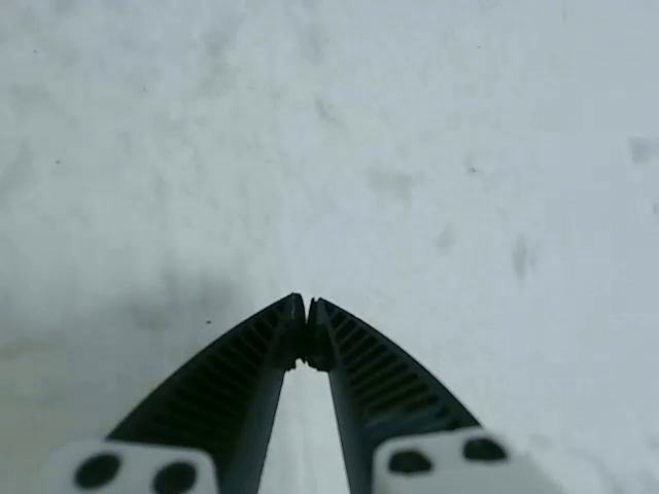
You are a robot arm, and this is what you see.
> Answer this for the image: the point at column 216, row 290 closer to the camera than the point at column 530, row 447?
Yes
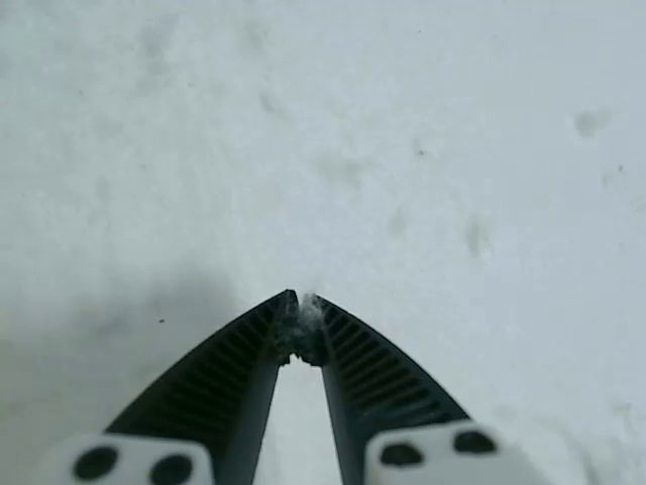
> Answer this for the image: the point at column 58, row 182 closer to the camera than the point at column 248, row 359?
No
